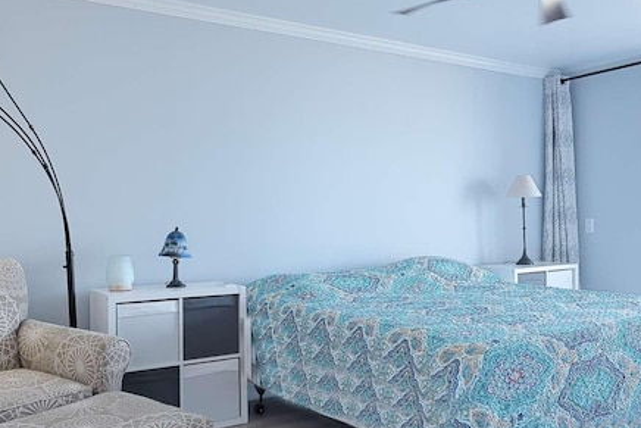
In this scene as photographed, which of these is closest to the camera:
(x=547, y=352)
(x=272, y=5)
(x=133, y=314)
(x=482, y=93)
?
(x=547, y=352)

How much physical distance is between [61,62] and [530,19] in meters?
2.77

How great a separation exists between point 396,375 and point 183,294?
47.5 inches

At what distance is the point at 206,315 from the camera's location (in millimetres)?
3346

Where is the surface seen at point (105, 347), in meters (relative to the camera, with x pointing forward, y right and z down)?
(2.48, -0.82, 0.51)

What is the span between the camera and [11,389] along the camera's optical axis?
7.71 ft

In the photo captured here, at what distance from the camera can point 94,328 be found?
3.27 metres

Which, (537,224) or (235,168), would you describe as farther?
(537,224)

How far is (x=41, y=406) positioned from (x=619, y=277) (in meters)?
4.37

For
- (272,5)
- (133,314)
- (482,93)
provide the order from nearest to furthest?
1. (133,314)
2. (272,5)
3. (482,93)

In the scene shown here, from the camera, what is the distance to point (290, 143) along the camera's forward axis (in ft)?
13.7

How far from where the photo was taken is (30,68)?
3.33m

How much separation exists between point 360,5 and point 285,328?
1877 millimetres

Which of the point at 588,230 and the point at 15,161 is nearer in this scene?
the point at 15,161

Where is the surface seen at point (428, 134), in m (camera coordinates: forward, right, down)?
(4.88, 0.79, -0.58)

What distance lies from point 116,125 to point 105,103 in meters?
0.13

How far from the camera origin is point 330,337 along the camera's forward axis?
305 centimetres

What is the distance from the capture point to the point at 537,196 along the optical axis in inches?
197

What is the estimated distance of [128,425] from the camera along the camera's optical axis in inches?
78.0

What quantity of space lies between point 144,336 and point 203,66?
1.61 metres

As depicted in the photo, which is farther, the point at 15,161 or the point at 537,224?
the point at 537,224

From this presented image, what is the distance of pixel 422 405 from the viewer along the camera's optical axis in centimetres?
245

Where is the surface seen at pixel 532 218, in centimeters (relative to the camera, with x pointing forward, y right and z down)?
(549, 174, 4)
